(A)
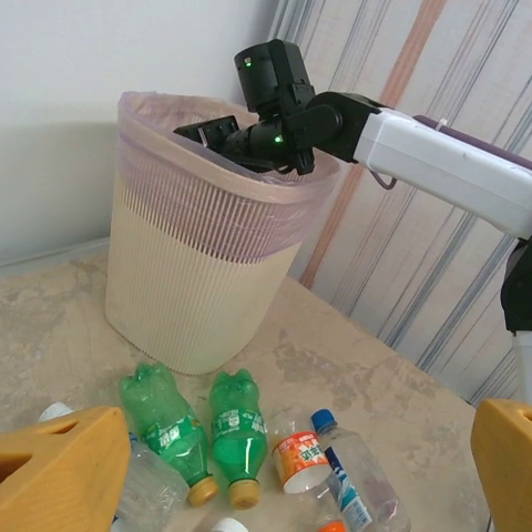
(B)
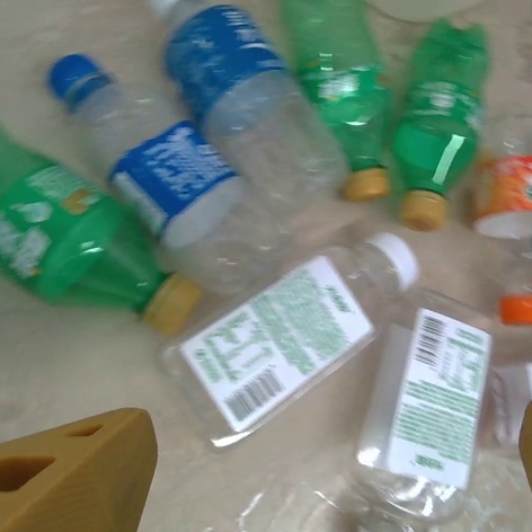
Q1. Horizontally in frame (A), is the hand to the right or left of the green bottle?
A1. right

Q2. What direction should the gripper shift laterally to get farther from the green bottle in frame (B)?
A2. left

